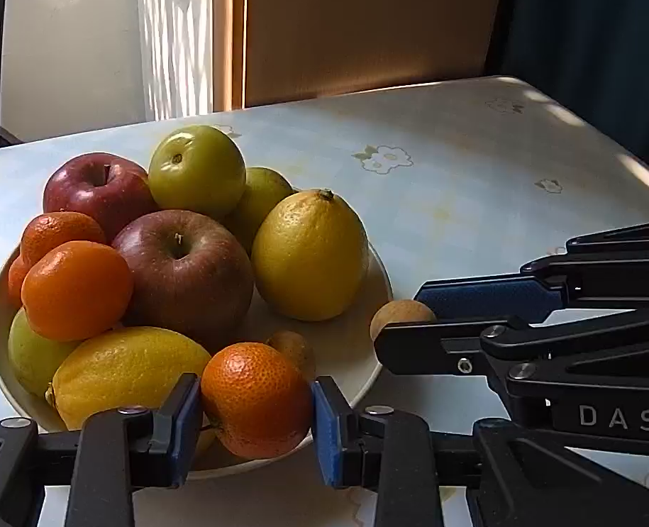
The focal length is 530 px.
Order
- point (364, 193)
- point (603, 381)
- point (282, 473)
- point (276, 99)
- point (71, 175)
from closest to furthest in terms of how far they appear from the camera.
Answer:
point (603, 381), point (282, 473), point (71, 175), point (364, 193), point (276, 99)

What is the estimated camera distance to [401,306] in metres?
0.193

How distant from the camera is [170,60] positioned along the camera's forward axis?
0.736 meters

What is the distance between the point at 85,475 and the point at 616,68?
642mm

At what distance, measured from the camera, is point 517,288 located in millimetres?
184

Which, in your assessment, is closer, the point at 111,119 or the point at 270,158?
the point at 270,158

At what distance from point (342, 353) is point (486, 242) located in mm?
143

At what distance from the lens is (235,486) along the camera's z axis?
0.659 feet

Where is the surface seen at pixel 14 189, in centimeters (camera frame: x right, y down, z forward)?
(-21.8, -5.3, 32.7)

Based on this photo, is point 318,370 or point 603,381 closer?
point 603,381

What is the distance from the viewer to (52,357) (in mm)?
188

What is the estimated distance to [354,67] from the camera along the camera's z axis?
51.7 centimetres

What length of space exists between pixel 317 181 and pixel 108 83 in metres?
0.810

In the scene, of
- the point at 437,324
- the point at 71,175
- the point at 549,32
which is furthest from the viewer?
the point at 549,32

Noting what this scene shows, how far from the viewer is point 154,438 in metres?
0.101

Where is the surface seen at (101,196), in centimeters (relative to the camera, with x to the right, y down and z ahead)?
(-10.4, -3.2, 23.3)

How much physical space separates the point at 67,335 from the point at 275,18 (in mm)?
371

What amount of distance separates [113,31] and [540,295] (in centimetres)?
99.3

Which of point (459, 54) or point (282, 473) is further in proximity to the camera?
point (459, 54)

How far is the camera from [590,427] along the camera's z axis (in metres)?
0.112

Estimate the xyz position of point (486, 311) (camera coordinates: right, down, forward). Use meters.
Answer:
(0.061, 0.018, 0.192)

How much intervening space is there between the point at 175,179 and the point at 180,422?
14.8cm

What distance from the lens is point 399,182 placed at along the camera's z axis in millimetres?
378
